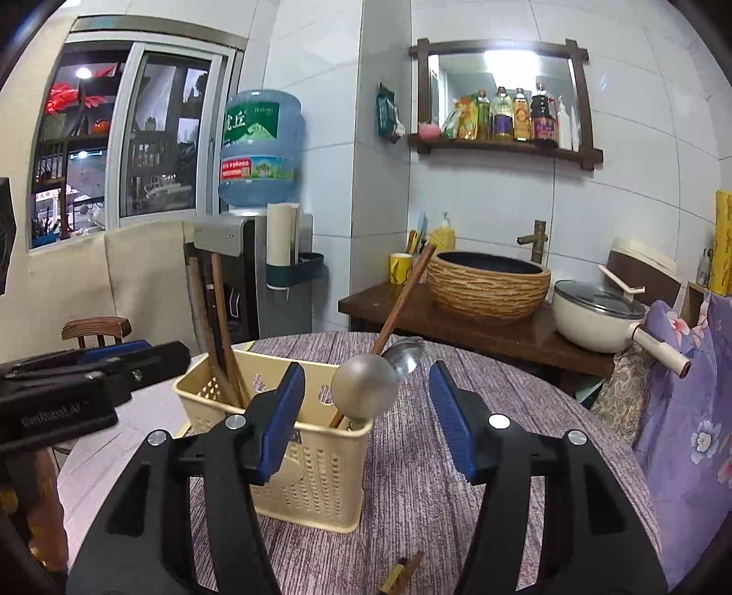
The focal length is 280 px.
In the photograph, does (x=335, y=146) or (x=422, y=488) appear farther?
(x=335, y=146)

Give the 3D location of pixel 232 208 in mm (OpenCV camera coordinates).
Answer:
(-443, -285, 818)

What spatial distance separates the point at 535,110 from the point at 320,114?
29.11 inches

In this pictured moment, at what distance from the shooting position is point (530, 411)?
356 millimetres

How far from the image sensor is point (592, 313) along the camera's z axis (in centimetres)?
47.6

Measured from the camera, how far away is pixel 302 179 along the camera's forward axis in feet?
2.917

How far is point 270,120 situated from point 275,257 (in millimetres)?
421

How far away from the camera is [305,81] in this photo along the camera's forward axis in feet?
2.576

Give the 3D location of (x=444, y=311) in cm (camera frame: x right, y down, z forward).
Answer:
(21.5, 4.5, 77.1)

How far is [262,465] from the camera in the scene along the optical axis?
0.202ft

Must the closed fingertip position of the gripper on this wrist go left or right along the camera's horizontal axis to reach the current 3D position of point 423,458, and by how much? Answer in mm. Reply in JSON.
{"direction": "right", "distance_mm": 65}

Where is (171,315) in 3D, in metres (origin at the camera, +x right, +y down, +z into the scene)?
(-0.697, 0.071, 0.825)

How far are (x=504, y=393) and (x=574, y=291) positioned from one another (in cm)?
36.4

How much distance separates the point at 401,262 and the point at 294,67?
89.0cm

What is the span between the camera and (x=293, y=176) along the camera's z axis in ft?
2.786

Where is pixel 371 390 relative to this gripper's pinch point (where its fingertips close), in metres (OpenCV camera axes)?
(0.001, 0.012, 0.010)

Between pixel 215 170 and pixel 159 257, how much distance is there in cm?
39.1

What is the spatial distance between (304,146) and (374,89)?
0.313 metres

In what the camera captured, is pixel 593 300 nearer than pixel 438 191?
Yes

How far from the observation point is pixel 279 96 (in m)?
0.667

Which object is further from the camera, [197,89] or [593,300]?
[197,89]

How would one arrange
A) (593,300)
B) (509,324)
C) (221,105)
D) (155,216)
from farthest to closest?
(221,105)
(155,216)
(509,324)
(593,300)

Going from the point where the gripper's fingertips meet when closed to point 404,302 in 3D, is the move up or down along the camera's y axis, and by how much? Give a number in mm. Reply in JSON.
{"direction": "up", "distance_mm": 32}

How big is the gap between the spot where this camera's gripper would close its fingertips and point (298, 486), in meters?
0.129

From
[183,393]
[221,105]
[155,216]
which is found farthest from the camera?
[221,105]

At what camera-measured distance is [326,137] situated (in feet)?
2.626

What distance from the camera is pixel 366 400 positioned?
13.9 centimetres
